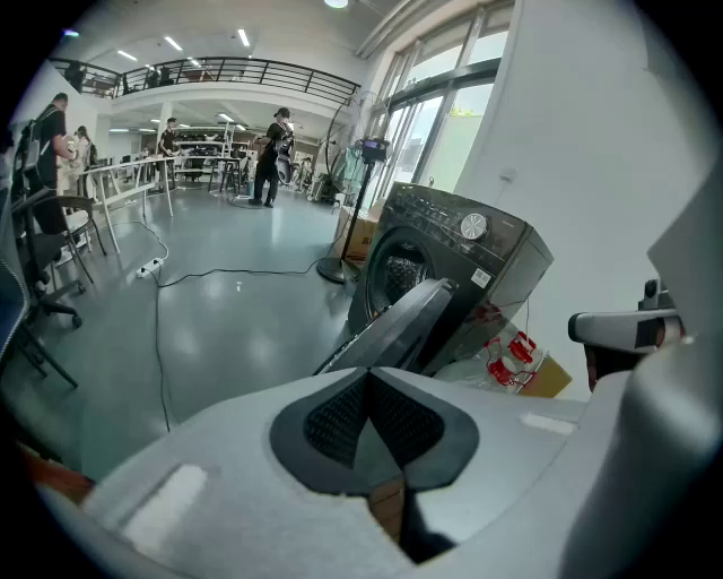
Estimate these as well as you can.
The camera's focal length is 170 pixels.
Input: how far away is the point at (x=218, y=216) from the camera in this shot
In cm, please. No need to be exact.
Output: 171 cm
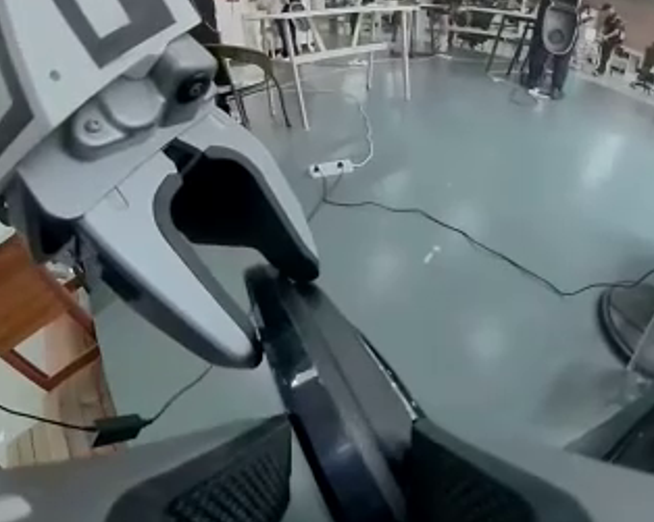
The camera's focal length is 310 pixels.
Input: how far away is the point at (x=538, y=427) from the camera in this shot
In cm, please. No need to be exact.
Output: 63 cm
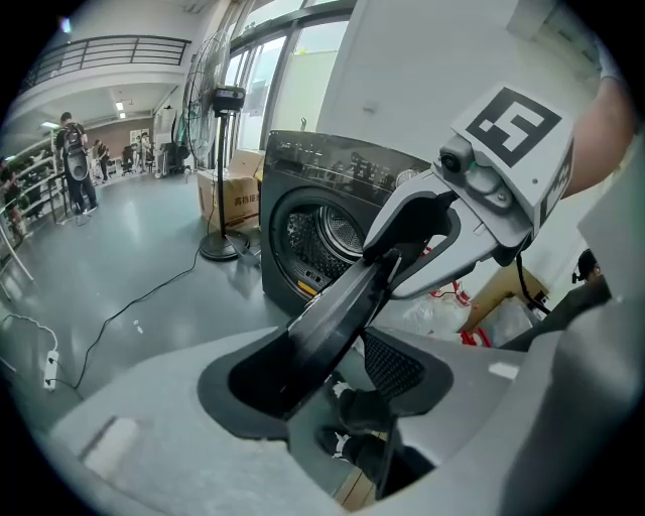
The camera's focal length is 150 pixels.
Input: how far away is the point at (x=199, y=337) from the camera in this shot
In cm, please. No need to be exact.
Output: 56 cm
